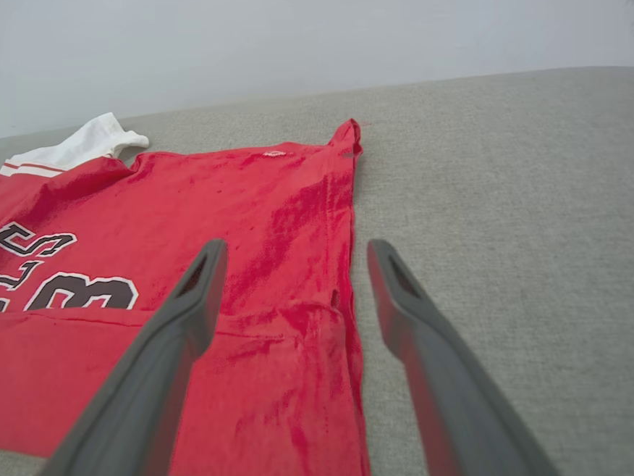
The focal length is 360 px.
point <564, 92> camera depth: 33.8 centimeters
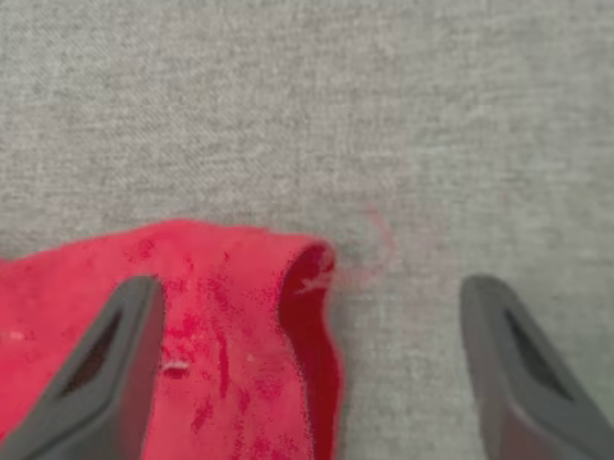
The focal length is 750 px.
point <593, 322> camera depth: 11.6 centimeters
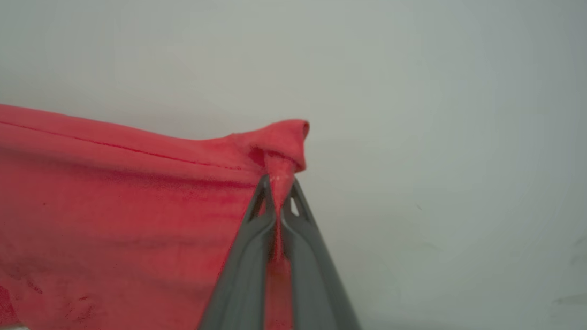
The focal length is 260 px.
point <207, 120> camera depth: 27.6 centimeters
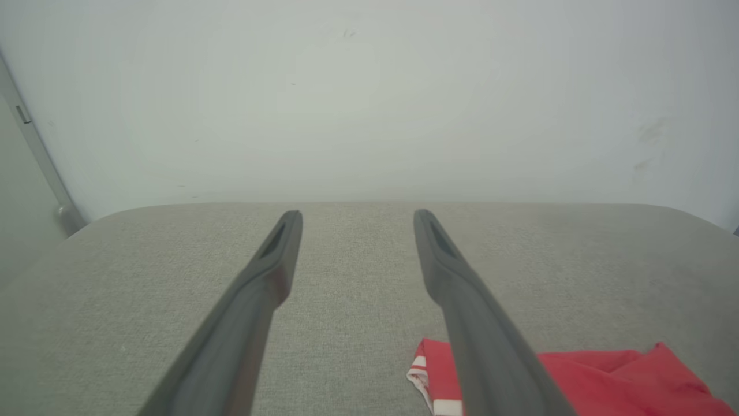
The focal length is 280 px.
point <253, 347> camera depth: 6.2 centimeters
